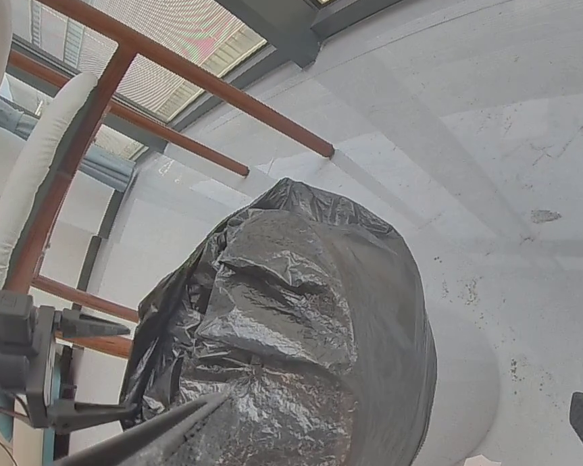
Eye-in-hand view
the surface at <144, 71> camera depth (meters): 1.43
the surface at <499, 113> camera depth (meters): 0.37
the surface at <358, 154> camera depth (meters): 0.58
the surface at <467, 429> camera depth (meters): 0.29
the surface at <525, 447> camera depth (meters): 0.24
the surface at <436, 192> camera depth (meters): 0.42
